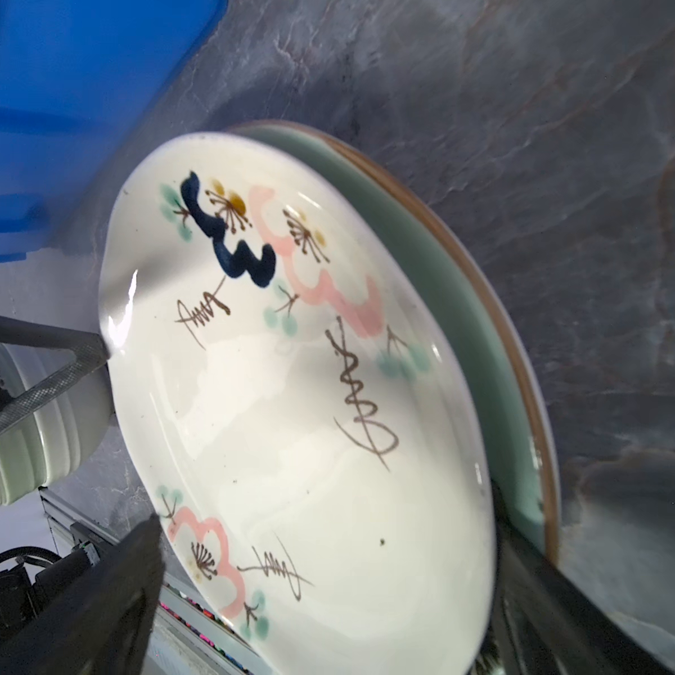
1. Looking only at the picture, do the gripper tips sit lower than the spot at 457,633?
no
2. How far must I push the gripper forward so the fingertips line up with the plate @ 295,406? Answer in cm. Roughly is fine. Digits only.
5
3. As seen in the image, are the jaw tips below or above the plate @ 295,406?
below
